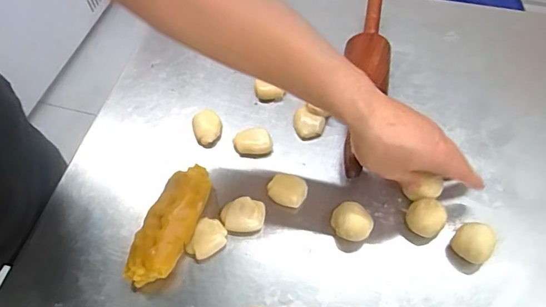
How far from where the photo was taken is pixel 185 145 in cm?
58.4

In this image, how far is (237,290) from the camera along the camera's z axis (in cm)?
47.9

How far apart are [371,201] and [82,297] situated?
0.336 meters

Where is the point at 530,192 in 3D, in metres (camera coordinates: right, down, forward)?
(0.303, 0.046, 0.526)

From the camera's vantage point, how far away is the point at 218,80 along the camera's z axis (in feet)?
2.071

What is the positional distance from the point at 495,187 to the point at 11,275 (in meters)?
0.561

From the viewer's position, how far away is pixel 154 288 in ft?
1.563

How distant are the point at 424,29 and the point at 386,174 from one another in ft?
1.058

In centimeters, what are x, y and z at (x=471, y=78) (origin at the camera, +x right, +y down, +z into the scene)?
(27.0, -10.1, 60.5)

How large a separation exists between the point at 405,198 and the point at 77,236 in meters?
0.381

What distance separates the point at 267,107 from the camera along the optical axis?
1.985 ft

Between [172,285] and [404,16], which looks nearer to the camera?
[172,285]

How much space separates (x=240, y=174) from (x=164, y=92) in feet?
0.581

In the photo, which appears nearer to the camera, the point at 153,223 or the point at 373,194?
the point at 153,223

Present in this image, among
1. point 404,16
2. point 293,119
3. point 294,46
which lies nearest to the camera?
point 294,46

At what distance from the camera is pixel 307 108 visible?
58.0 centimetres

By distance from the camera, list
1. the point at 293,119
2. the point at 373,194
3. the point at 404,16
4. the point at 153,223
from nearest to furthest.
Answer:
the point at 153,223 < the point at 373,194 < the point at 293,119 < the point at 404,16

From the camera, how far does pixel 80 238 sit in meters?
0.509

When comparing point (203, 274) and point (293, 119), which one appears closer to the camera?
point (203, 274)

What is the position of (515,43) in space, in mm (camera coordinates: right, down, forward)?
(341, -154, 628)

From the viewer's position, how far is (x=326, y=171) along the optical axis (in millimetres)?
549

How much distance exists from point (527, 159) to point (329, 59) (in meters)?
0.312

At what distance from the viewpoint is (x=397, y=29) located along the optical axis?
0.660 metres
